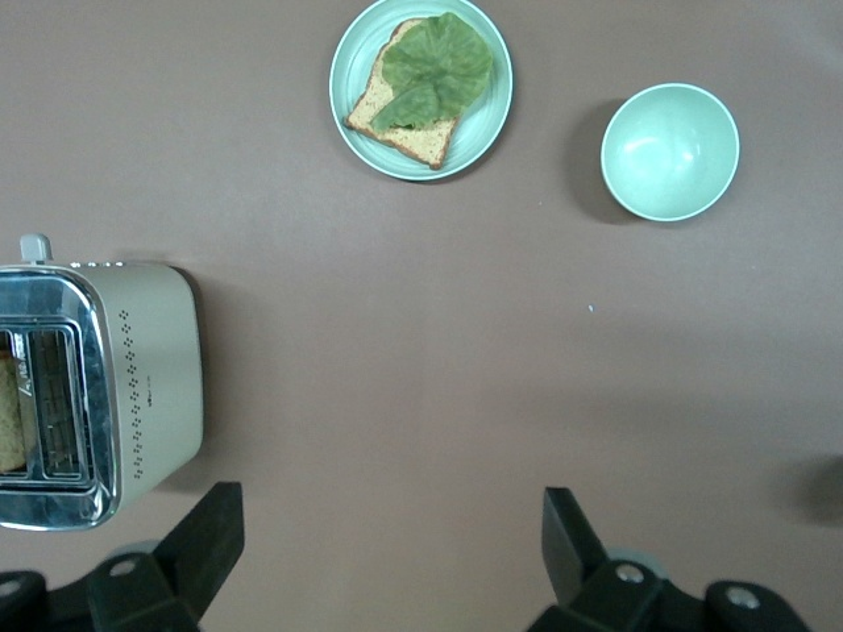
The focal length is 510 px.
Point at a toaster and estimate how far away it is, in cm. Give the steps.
Pixel: (100, 361)
Edge pixels: (101, 262), (101, 523)
Size in pixels = 523 − 262 = 261 px
True size ≈ 25.5 cm
Depth = focal length × true size ÷ size in pixels = 510 × 25.5 ÷ 261 = 49.8 cm
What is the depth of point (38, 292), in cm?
45.1
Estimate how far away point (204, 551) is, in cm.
12.5
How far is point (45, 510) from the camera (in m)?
0.484
